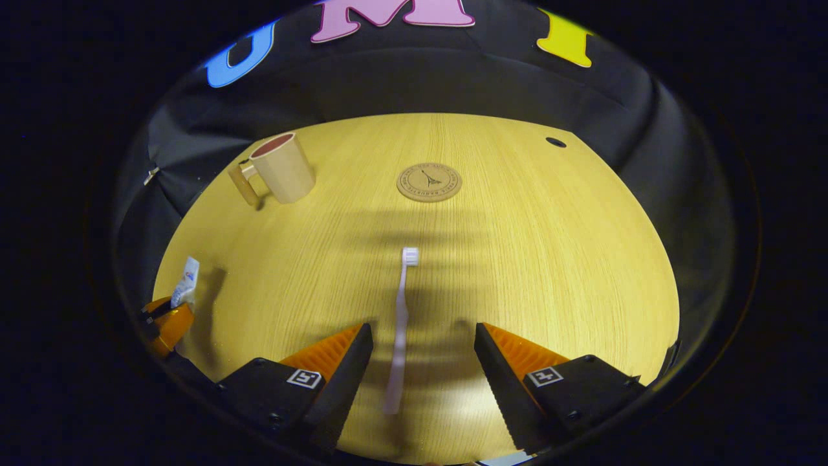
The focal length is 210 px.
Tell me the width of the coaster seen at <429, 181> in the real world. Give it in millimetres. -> About 90 mm.
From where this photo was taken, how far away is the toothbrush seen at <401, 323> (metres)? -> About 0.175 m.
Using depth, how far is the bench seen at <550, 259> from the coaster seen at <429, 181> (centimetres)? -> About 19.7 cm.
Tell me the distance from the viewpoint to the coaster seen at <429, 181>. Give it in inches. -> About 11.1 in.
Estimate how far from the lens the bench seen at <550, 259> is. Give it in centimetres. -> About 20.1 cm.
